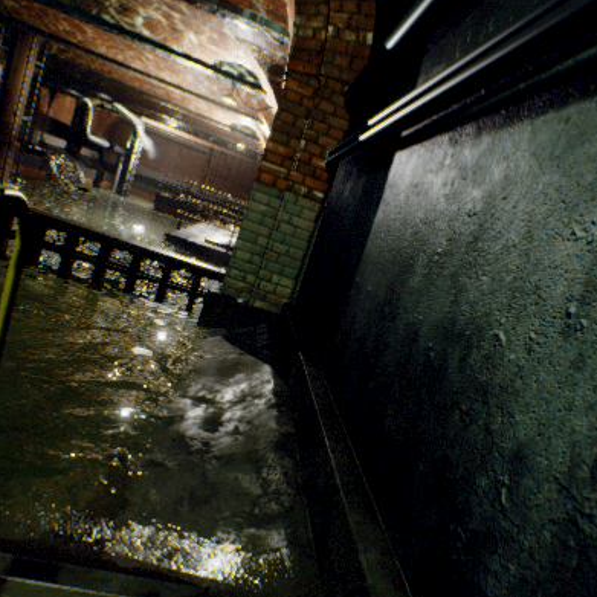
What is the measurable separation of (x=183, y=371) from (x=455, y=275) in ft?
8.22

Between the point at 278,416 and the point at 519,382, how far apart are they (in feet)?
5.65

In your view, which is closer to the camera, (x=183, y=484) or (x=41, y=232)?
(x=183, y=484)

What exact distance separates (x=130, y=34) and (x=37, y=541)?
14610 millimetres

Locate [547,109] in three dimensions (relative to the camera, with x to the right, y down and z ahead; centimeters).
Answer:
(62, -47, 119)

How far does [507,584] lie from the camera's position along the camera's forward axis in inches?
31.7

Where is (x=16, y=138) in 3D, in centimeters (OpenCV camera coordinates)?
(-1102, -627, 2075)

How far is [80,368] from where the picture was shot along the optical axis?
3197 millimetres

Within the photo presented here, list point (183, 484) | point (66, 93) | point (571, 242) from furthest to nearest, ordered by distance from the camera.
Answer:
point (66, 93) > point (183, 484) > point (571, 242)

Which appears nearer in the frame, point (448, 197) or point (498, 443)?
point (498, 443)

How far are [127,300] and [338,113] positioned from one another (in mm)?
2563

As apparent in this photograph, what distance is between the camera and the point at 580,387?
2.58ft

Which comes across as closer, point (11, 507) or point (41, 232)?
point (11, 507)

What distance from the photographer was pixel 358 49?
14.2ft

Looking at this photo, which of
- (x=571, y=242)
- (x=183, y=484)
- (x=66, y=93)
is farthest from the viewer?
(x=66, y=93)

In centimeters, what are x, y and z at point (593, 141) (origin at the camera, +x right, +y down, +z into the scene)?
(60, -32, 97)

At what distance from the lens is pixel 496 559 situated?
2.79 feet

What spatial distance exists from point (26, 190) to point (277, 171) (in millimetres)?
27256

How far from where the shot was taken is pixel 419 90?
6.74 ft

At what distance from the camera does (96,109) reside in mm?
37758

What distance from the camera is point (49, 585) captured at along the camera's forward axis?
925 mm

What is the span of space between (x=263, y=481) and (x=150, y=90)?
2384 centimetres

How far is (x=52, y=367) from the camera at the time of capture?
3408 millimetres
